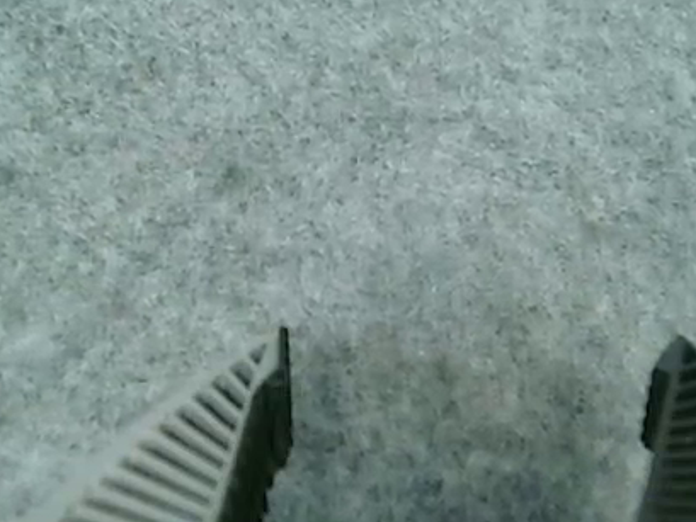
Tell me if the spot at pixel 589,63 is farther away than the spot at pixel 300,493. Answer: Yep
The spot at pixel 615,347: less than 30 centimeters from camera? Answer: Yep
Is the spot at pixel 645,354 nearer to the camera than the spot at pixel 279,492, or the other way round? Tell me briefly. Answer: Should be the spot at pixel 279,492.
